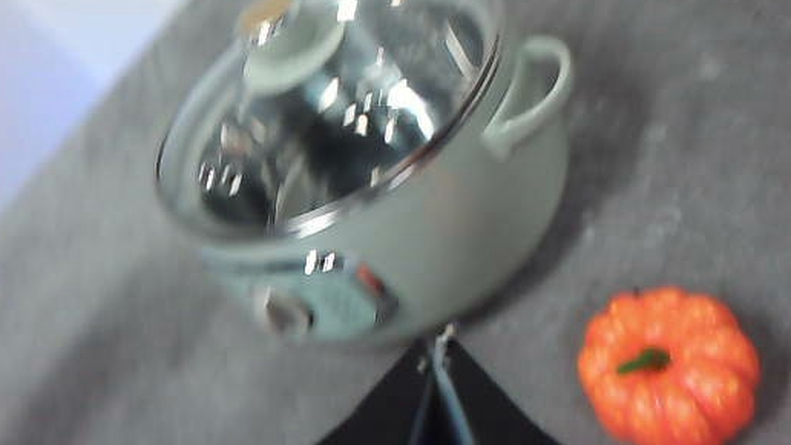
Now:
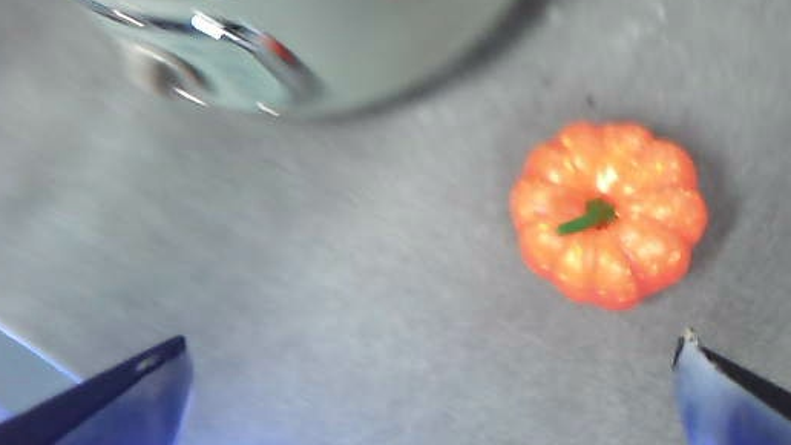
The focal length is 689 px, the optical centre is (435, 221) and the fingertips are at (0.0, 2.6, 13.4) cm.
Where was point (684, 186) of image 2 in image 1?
[724, 325]
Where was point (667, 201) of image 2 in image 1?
[712, 339]
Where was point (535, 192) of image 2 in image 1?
[596, 354]
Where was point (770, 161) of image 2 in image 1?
out of view
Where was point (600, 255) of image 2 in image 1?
[665, 396]
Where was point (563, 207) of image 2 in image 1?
[621, 358]
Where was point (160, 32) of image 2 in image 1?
[281, 275]
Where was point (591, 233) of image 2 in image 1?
[652, 377]
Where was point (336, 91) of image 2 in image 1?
[412, 309]
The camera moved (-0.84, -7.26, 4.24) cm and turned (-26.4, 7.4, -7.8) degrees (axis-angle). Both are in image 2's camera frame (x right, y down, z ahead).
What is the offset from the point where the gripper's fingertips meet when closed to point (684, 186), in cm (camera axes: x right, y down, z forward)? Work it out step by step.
Match in image 1: (724, 325)
Lens distortion: small
Without the rotation = (724, 325) rotated by (26.4, -7.4, 7.8) degrees = (635, 35)
Shift in y = 35 - 186 = -151 px
Pixels from centre = 35 - 221 = -186 px
Depth = (focal length · move down - pixels from centre · move ahead) / shift = (689 · (-7.26) - (-186) · 4.24) / (-151) = (-5002.14 - (-788.64)) / (-151) = -4213.5 / (-151) = 27.9 cm
Right of the camera = (x - centre x) · depth / focal length = (684 - 435) · 27.9 / 689 = 10.1 cm
Down from the camera = (y - centre y) · depth / focal length = (186 - 221) · 27.9 / 689 = -1.4 cm
Offset = (right, down, depth) - fingertips = (10.1, -1.4, 27.9) - (0.0, 2.6, 13.4) = (10.1, -4.0, 14.5) cm
Between the fingers? no
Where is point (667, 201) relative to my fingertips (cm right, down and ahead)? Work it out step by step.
Match in image 1: (712, 339)
Lens distortion: small
Without the rotation = (712, 339) rotated by (26.4, -7.4, 7.8) degrees = (620, 47)
Shift in y = 47 - 201 = -154 px
Pixels from centre = 47 - 221 = -174 px
Depth = (focal length · move down - pixels from centre · move ahead) / shift = (689 · (-7.26) - (-174) · 4.24) / (-154) = (-5002.14 - (-737.76)) / (-154) = -4264.38 / (-154) = 27.7 cm
Right of the camera = (x - centre x) · depth / focal length = (667 - 435) · 27.7 / 689 = 9.3 cm
Down from the camera = (y - centre y) · depth / focal length = (201 - 221) · 27.7 / 689 = -0.8 cm
Offset = (right, down, depth) - fingertips = (9.3, -0.8, 27.7) - (0.0, 2.6, 13.4) = (9.3, -3.4, 14.3) cm
Between the fingers? no
